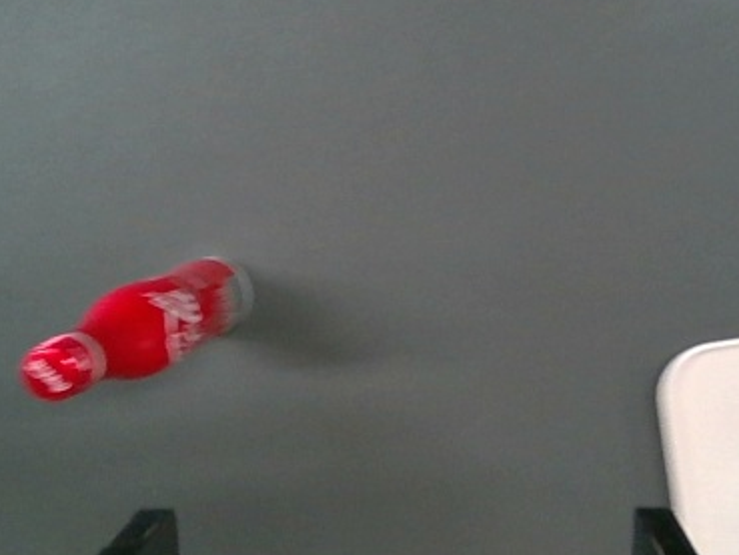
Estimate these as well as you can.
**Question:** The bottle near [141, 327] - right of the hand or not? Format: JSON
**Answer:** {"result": false}

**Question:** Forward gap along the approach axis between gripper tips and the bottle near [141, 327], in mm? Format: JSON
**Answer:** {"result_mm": 244}

